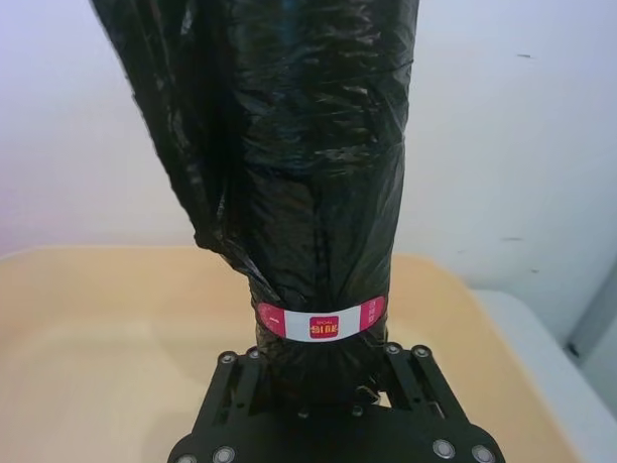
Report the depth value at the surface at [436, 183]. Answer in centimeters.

34.8 cm from the camera.

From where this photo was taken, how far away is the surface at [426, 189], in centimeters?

Roughly 35.2 cm.

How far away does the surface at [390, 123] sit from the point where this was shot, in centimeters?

Depth: 8.9 cm.

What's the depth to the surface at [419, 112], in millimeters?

Roughly 312 mm from the viewpoint.

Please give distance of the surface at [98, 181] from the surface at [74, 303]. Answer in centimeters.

roughly 10.5 cm

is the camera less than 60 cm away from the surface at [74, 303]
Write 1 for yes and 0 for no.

1

